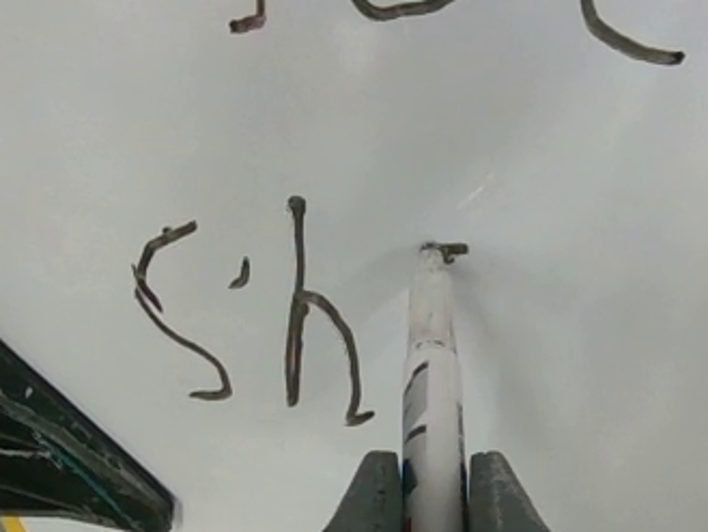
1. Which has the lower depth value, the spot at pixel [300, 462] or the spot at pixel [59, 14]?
The spot at pixel [59, 14].
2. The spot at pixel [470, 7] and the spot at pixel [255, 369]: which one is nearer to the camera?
The spot at pixel [470, 7].
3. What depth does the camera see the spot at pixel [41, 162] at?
Approximately 199 mm.
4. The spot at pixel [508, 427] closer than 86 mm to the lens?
No.
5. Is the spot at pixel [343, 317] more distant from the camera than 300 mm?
No.
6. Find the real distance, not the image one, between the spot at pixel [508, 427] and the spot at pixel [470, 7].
Approximately 92 mm.
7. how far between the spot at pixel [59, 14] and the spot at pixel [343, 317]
Approximately 78 mm.
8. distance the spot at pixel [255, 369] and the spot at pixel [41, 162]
Approximately 62 mm.
